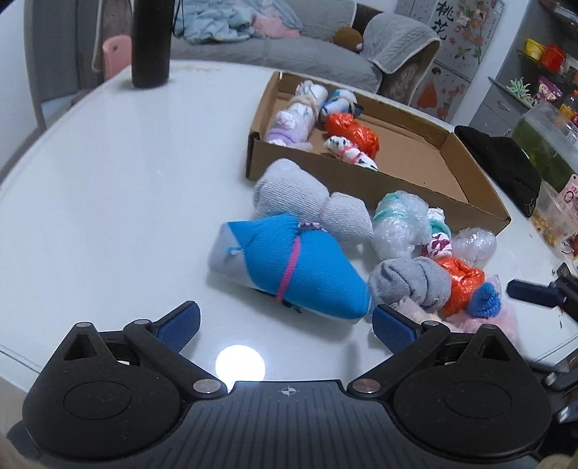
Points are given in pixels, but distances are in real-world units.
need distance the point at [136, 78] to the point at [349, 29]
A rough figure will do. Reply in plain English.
60 in

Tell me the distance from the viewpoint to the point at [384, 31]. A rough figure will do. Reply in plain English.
That's 40 in.

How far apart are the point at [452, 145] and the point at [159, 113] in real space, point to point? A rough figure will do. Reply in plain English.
19 in

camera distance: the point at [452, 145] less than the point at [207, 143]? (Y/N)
N.

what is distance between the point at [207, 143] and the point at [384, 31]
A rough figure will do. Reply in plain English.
I get 54 in.

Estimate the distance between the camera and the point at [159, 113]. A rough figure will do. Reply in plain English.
Maybe 12 in.

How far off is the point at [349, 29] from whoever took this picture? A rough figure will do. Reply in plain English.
Somewhere near 49 in.

